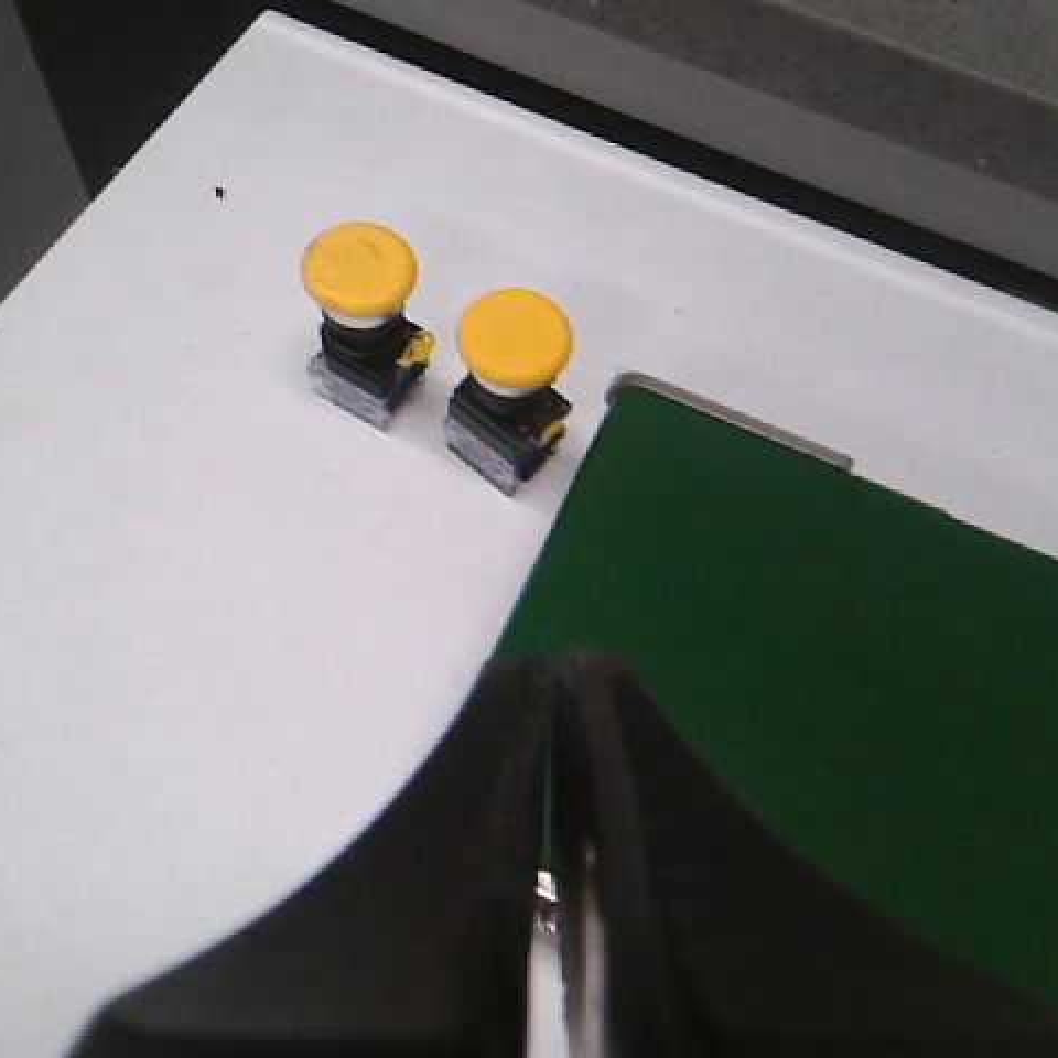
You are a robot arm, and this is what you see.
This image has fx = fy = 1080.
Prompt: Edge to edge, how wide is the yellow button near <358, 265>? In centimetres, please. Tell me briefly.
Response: The true width of the yellow button near <358, 265> is 3.7 centimetres.

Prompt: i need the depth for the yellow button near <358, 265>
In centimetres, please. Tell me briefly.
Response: The yellow button near <358, 265> sits 35.8 centimetres from the camera.

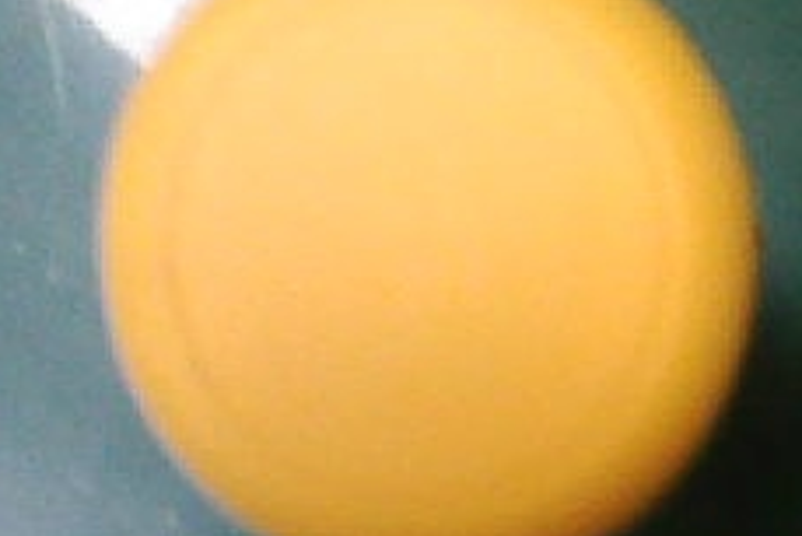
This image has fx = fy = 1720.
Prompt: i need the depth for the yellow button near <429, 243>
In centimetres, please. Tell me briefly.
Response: The yellow button near <429, 243> sits 8.4 centimetres from the camera.

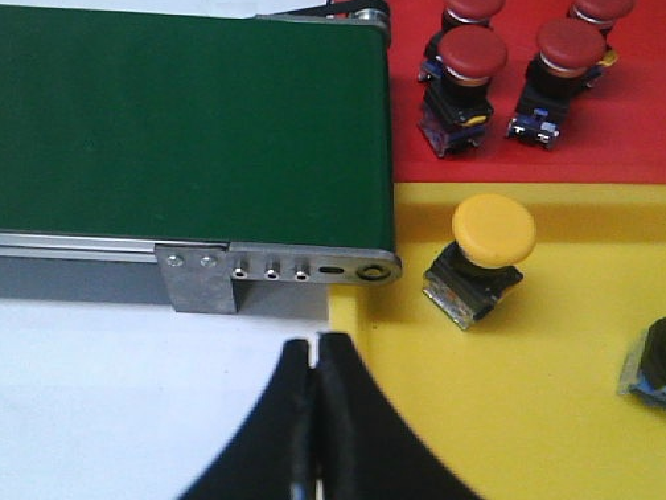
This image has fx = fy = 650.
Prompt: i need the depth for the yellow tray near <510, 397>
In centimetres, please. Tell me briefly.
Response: The yellow tray near <510, 397> sits 32.8 centimetres from the camera.

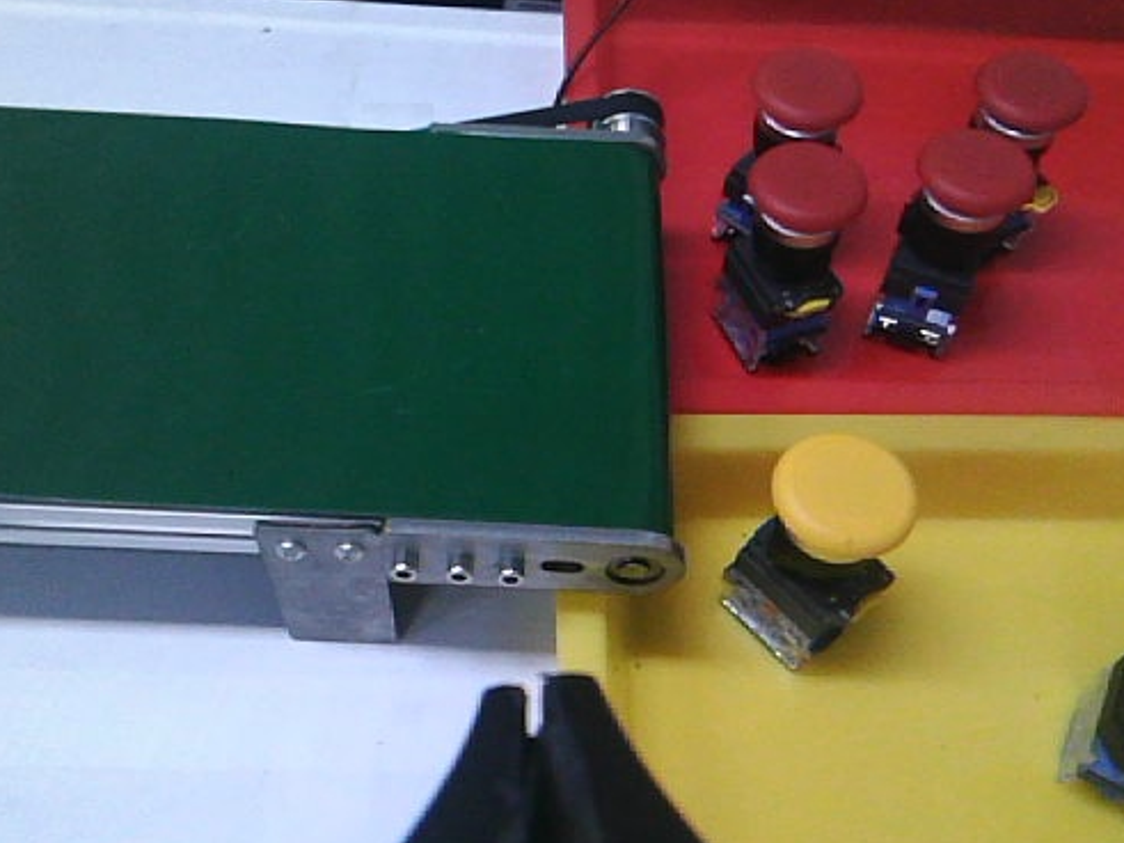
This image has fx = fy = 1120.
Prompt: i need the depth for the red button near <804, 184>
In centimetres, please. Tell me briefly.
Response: The red button near <804, 184> sits 35.8 centimetres from the camera.

